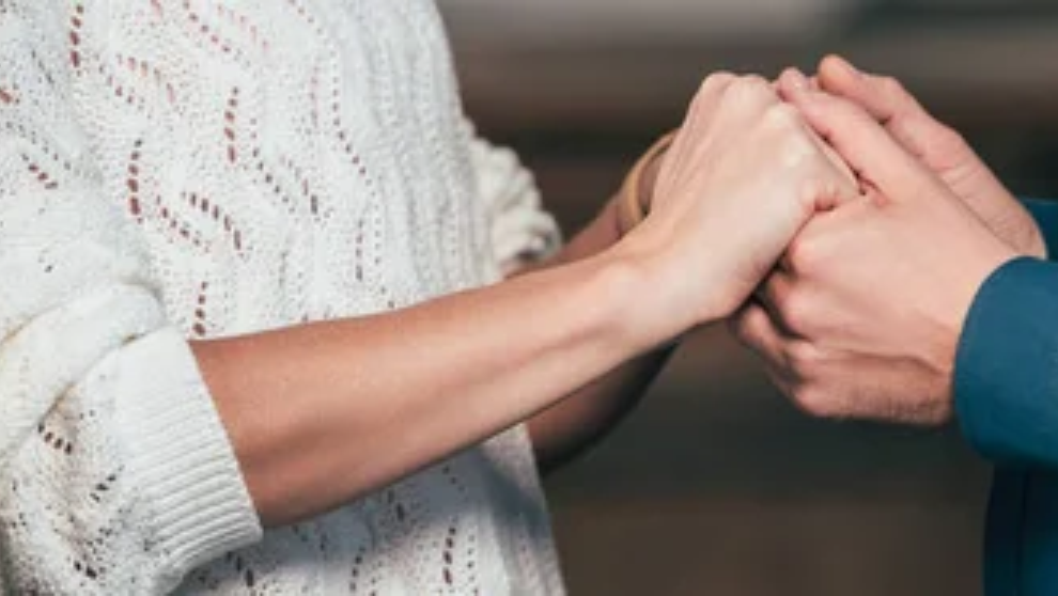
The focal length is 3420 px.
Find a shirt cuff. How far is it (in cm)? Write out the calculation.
Position in the image: (1027, 360)
Edge pixels: (998, 463), (1053, 264)
Apparent span = √((1053 - 998)² + (463 - 264)²) = 206 px
Actual span ≈ 9.5 cm
Depth = focal length · actual span / apparent span = 3420 · 9.5 / 206 = 157.7 cm
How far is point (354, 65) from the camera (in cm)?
177.7
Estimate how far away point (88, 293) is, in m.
1.544
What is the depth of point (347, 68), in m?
1.770
